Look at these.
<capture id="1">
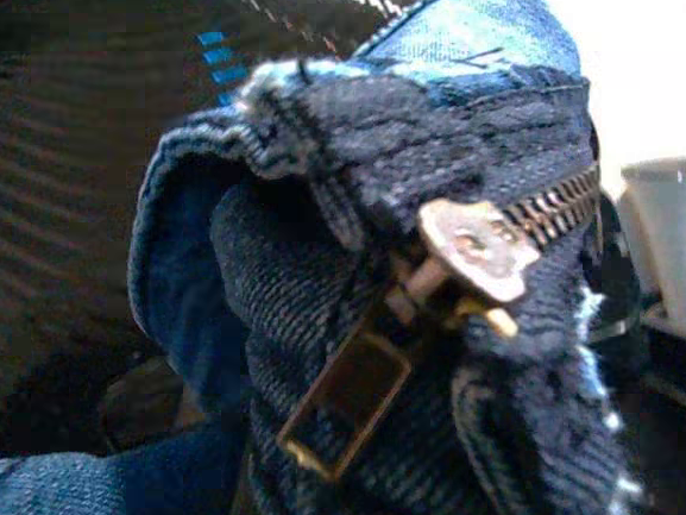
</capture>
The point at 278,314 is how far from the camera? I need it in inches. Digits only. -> 2.8
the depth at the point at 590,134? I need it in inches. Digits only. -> 4.0
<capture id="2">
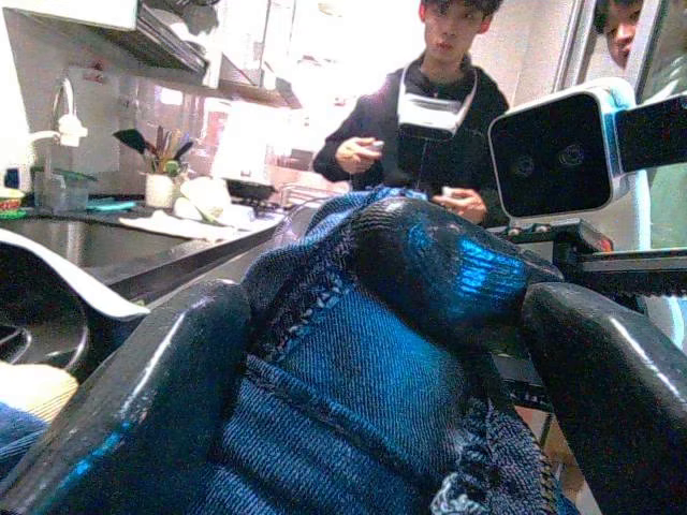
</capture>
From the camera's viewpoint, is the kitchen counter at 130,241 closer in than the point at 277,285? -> no
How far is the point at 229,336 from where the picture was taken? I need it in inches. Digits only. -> 3.4
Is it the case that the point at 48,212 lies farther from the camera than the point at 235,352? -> yes
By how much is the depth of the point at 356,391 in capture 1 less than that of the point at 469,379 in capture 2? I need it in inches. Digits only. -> 1.2
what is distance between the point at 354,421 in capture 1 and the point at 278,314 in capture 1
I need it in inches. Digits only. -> 0.7
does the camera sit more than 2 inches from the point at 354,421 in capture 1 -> yes
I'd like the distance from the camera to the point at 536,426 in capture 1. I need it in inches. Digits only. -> 2.5
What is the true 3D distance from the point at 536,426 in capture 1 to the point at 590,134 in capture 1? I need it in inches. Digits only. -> 2.6
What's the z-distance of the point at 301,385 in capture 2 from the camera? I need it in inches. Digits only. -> 3.3
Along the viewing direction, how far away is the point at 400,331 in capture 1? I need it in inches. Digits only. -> 2.7
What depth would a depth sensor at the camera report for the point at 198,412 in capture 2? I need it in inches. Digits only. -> 2.9
